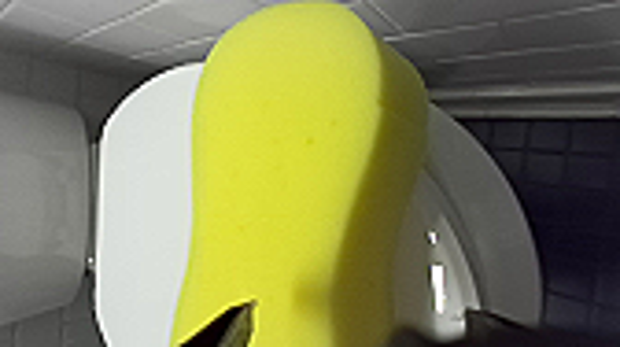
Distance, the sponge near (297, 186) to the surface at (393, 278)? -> 7 centimeters
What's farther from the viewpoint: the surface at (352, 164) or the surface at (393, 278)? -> the surface at (393, 278)
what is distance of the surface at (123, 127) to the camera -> 37 centimeters
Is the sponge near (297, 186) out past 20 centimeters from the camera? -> no
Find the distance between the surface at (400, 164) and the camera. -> 14 centimeters
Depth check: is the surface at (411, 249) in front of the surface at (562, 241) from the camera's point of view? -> yes
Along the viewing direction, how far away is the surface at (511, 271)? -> 18 centimeters
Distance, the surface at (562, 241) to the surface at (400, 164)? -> 50 centimeters
